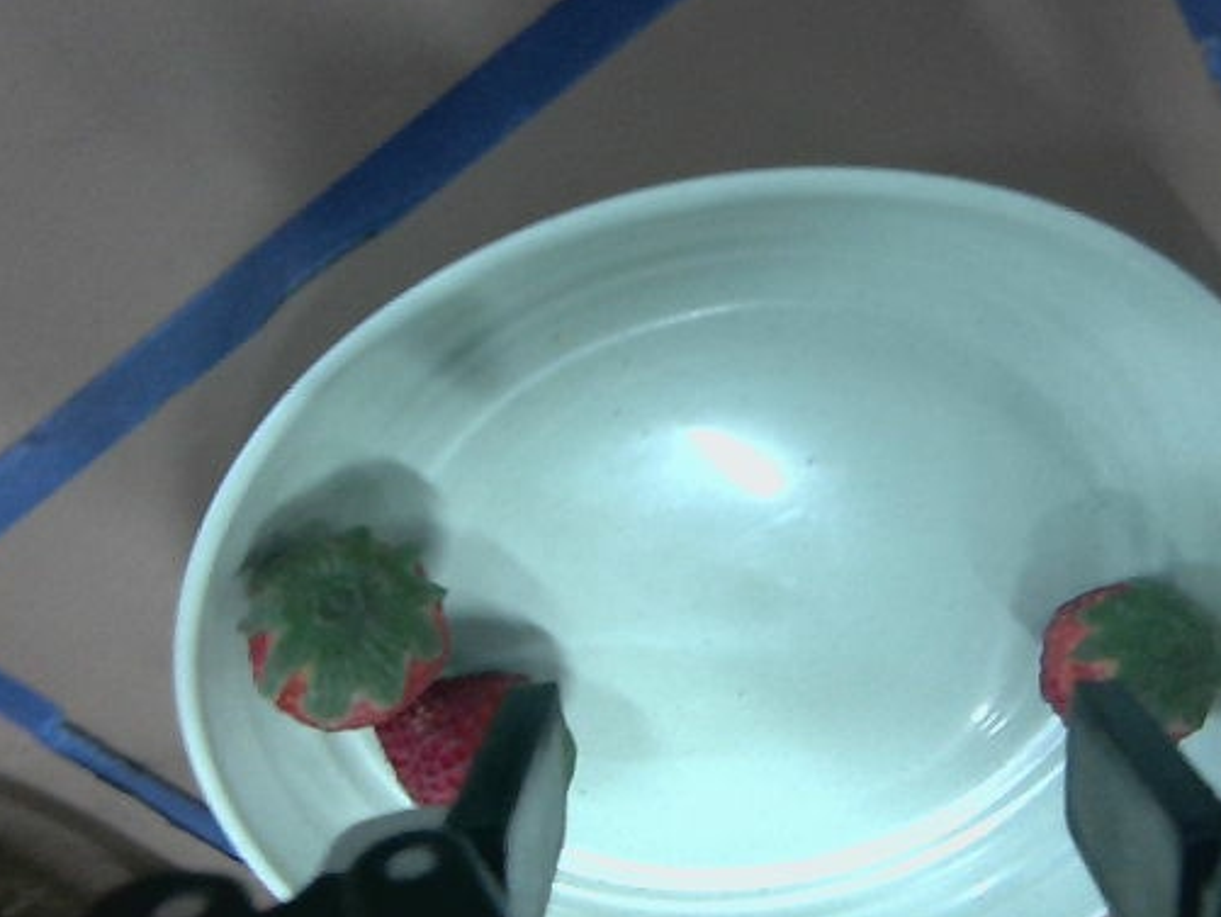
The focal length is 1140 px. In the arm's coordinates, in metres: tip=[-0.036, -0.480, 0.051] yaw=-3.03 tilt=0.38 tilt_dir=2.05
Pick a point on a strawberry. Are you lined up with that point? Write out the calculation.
Strawberry: at (344, 628)
Going straight down, the gripper lands at: (760, 518)
Gap right in the picture ≈ -0.069 m
Gap up in the picture ≈ 0.000 m
Picture right, in the arm's axes = (cos(yaw), sin(yaw)) = (cos(-3.03), sin(-3.03)) = (-0.994, -0.111)
Picture up, in the arm's axes = (-sin(yaw), cos(yaw)) = (0.111, -0.994)
Move = gap right * picture right + gap up * picture up = -0.069 * (-0.994, -0.111) + 0.000 * (0.111, -0.994) = (0.069, 0.008) m
Goal = tip + move = (-0.036, -0.480) + (0.069, 0.008) = (0.033, -0.472) m
Distance to move = sqrt(0.069^2 + 0.008^2) = 0.069 m
Lined up (within 0.02 m)? 0.069 >= 0.02, so no
